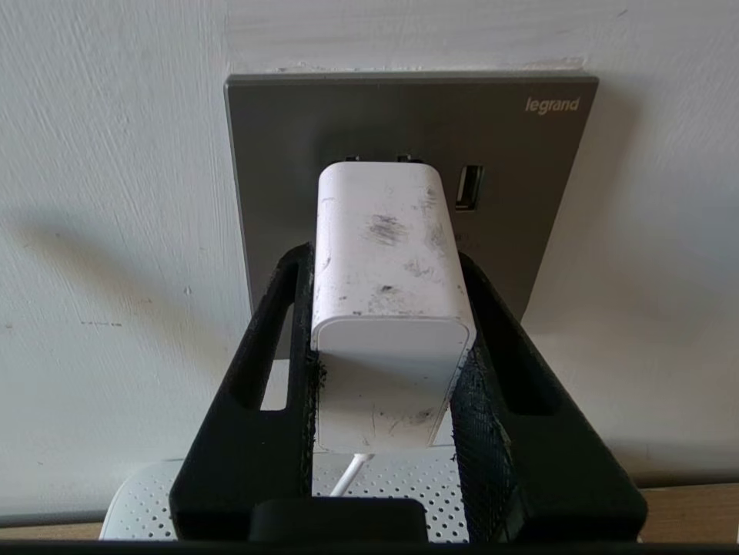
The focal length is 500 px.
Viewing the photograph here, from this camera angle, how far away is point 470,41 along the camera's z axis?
0.12 m

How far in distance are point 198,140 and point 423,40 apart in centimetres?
5.8

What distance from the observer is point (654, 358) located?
7.57 inches

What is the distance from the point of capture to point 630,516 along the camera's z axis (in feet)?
0.22

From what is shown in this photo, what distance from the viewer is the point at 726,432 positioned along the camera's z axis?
22.7 cm

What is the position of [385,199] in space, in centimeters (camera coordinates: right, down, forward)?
(0.3, -1.7, 11.1)

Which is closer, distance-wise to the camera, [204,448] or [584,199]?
[204,448]

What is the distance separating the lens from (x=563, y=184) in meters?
0.13

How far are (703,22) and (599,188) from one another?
43mm

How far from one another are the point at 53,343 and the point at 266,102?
0.360ft

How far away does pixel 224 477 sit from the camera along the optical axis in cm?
6.8

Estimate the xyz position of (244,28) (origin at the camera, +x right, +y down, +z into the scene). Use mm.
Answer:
(-28, -55, 108)

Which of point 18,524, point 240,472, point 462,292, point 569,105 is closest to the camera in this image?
point 240,472

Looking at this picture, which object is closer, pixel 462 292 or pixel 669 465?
pixel 462 292

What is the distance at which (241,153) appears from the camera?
115mm

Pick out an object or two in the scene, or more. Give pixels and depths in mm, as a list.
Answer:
- flat white perforated router (395,478): 209 mm

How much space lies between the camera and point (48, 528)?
20.7cm

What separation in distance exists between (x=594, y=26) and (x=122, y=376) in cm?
17.2
